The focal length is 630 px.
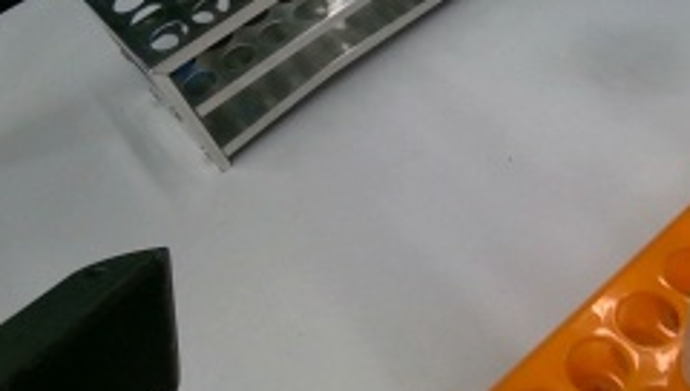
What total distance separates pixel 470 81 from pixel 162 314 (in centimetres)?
27.0

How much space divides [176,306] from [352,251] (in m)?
0.087

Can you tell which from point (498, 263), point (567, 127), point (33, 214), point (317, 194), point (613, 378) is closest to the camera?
point (613, 378)

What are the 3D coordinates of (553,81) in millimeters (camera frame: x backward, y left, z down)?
(-314, -107, -58)

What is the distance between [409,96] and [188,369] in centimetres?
17.7

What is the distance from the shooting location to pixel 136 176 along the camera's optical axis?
0.365 metres

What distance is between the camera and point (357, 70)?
364mm

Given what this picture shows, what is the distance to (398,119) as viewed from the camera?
33.1 centimetres

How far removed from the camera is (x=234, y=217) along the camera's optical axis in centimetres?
32.3

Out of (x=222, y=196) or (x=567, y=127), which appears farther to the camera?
(x=222, y=196)

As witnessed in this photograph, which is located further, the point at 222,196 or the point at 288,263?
the point at 222,196

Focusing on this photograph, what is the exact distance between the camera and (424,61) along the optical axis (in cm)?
35.2

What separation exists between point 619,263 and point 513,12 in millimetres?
174

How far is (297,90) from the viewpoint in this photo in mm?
345

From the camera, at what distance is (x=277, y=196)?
323 millimetres

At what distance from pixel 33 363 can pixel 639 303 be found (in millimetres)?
172

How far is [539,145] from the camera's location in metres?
0.292

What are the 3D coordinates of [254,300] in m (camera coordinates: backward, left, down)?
(-0.289, 0.041, 0.048)

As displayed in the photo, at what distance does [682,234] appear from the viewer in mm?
192

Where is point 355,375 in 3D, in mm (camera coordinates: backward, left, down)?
(-251, -4, 73)

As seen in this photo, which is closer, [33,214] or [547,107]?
[547,107]

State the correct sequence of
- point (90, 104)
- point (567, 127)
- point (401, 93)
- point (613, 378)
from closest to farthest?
point (613, 378), point (567, 127), point (401, 93), point (90, 104)
